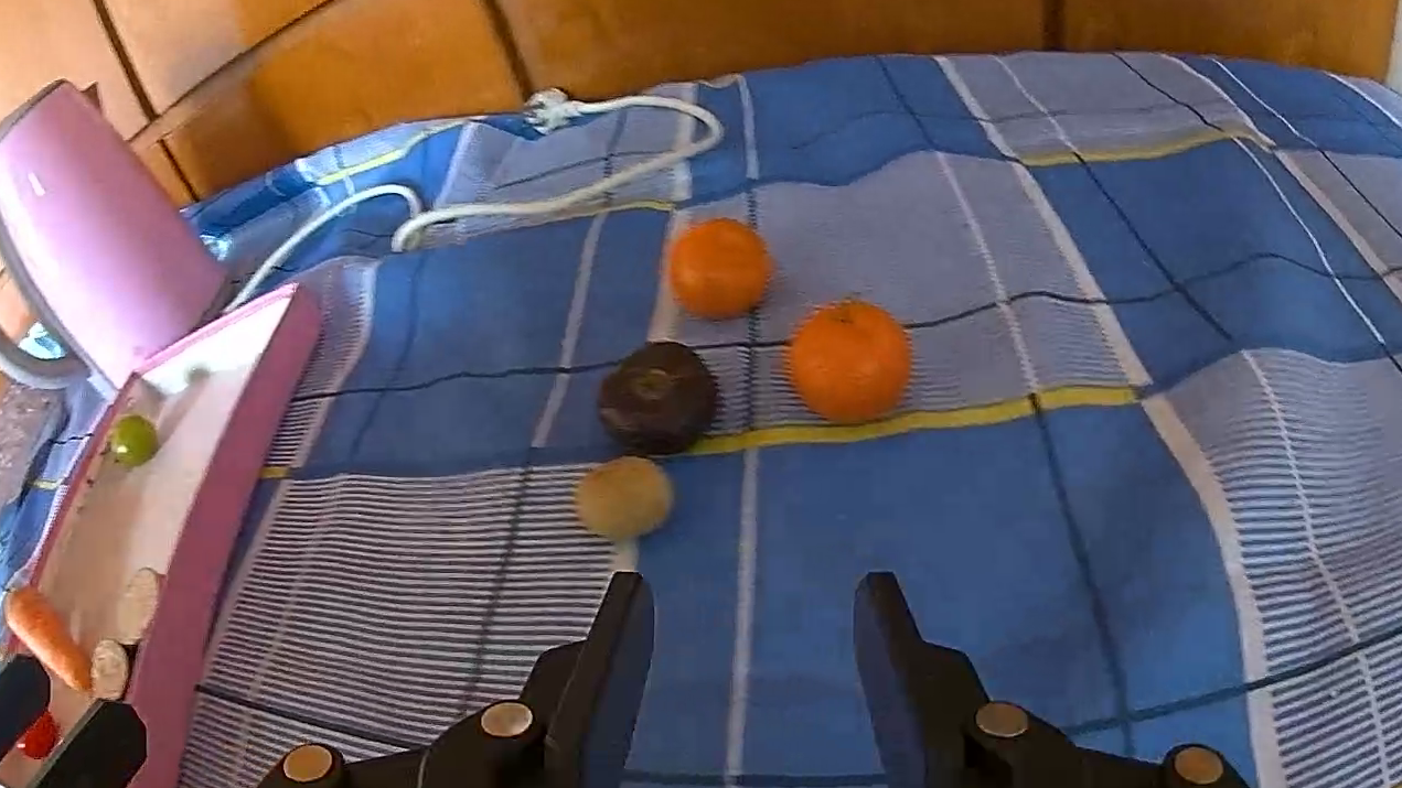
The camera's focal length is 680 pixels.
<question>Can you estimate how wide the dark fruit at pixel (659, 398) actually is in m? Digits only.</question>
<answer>0.038</answer>
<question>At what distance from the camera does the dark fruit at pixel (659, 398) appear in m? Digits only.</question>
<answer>0.210</answer>
